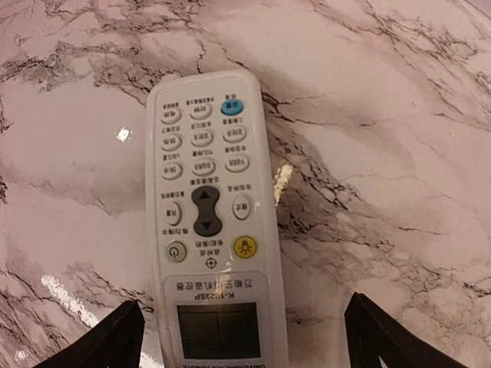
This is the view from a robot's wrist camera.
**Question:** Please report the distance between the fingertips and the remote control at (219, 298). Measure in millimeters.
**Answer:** around 15 millimeters

